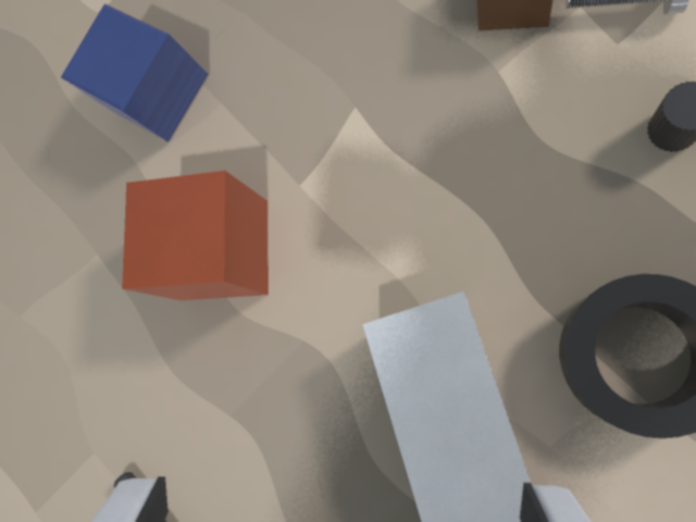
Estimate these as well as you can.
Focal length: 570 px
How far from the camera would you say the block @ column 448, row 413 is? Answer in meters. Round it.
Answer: 0.18 meters
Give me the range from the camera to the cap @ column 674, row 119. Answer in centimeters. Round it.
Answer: 18 centimeters
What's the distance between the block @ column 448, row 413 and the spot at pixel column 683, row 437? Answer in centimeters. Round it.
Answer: 8 centimeters
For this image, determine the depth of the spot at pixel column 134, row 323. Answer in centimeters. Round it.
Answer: 24 centimeters
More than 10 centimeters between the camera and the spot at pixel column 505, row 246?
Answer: yes
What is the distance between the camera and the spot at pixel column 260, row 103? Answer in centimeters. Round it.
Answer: 24 centimeters
